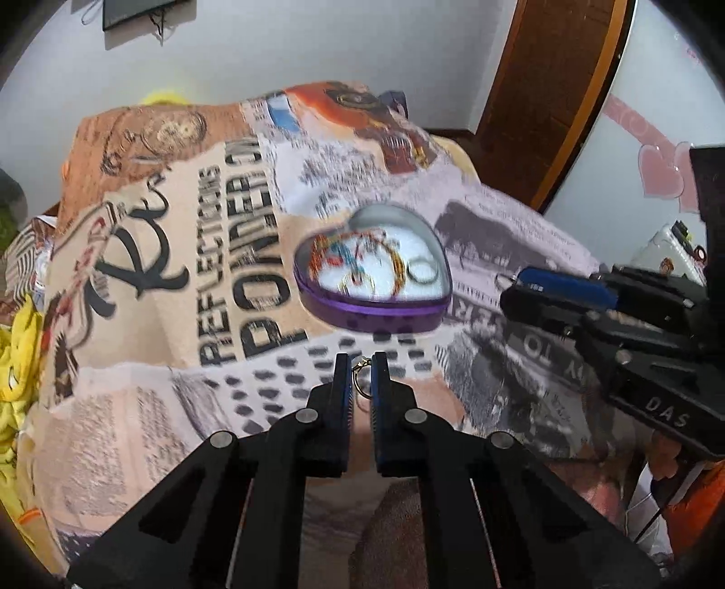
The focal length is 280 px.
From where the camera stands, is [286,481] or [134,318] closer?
[286,481]

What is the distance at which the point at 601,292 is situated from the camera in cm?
10.3

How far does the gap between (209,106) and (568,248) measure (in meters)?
0.866

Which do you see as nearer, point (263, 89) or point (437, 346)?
point (437, 346)

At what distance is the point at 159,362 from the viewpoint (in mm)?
129

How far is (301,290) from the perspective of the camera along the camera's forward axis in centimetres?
17.5

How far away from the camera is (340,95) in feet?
1.819

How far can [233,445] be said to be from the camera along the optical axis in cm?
6.4

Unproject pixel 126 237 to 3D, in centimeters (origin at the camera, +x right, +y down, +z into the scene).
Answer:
(-20.7, -4.8, 17.4)

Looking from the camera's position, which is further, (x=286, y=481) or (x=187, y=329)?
(x=187, y=329)

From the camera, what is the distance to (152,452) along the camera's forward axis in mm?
88

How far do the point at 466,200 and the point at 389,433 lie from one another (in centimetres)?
26.2

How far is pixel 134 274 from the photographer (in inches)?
6.39

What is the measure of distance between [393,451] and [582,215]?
50.89 inches

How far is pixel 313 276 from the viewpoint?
0.563 ft

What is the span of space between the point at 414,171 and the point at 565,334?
30.0cm

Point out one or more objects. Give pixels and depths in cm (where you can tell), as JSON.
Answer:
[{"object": "wooden door", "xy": [557, 91], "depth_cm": 105.7}, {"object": "purple heart-shaped tin", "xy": [385, 312], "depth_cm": 15.6}, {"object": "small gold ring", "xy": [361, 383]}]

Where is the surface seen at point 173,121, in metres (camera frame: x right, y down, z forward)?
(-0.354, -0.318, 0.354)
